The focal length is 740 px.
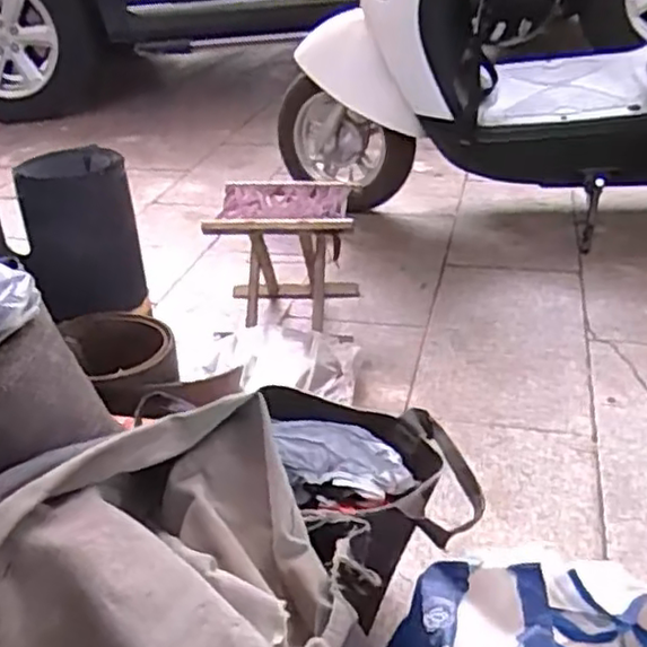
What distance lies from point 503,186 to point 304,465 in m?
1.251

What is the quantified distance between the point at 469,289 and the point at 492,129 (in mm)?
372

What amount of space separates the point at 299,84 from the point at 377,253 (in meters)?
0.520

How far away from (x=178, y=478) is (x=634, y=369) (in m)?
0.854

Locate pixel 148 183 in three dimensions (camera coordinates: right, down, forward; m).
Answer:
(-0.542, -0.433, 2.271)

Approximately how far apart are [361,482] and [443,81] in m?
1.173

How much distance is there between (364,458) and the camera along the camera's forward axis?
81.8cm

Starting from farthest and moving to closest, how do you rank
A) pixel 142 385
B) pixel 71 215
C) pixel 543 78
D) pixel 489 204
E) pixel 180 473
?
pixel 489 204 → pixel 543 78 → pixel 71 215 → pixel 142 385 → pixel 180 473

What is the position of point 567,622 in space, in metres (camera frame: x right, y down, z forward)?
(0.210, 0.259, 0.643)

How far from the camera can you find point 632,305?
4.489ft

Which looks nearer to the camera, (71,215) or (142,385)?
(142,385)

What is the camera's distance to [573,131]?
61.53 inches

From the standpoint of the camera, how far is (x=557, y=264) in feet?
5.200

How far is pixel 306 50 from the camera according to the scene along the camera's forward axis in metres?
1.830

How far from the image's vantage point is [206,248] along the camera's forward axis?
180.4cm

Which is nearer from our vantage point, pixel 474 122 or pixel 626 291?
pixel 626 291

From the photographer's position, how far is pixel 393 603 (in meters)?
0.850

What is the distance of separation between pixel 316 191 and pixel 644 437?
720 mm

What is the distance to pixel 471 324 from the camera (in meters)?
1.376

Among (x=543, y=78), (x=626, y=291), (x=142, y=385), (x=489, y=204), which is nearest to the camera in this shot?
(x=142, y=385)

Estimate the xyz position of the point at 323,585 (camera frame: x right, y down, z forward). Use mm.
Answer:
(0, 206, 577)

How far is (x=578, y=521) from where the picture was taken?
3.111ft

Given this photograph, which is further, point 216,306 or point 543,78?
point 543,78
